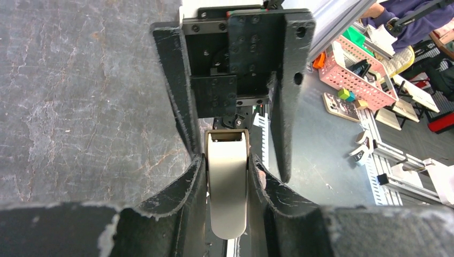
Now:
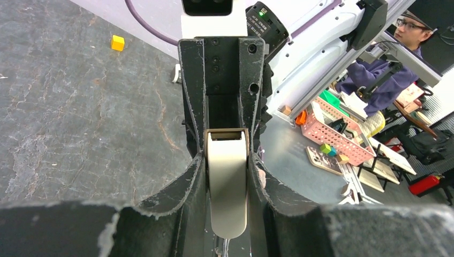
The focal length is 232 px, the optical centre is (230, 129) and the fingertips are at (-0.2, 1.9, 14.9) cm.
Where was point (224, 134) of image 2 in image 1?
[224, 134]
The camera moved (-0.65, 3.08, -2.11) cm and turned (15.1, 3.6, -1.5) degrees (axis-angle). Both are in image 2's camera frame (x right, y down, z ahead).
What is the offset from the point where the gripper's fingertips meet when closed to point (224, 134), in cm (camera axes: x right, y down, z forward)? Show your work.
Same point in image 1: (224, 134)
Lens distortion: small
Corrected for the turn = (224, 134) rotated by (-15.1, -3.6, 1.5) degrees = (208, 197)
Disparity in y = 197 - 134 = 63 px
Pixels from centre = 197 - 129 = 68 px
Depth = (focal length * move down - pixels from centre * move ahead) / disparity = (232 * 3.08 - 68 * (-2.11)) / 63 = (714.56 - (-143.48)) / 63 = 858.04 / 63 = 13.6 cm
Right of the camera = (x - centre x) * depth / focal length = (224 - 230) * 13.6 / 232 = -0.4 cm
Down from the camera = (y - centre y) * depth / focal length = (134 - 129) * 13.6 / 232 = 0.3 cm
Offset = (right, down, depth) - fingertips = (-0.4, 0.3, 13.6) - (-0.2, 1.9, 14.9) = (-0.2, -1.6, -1.3) cm
Between the fingers? no
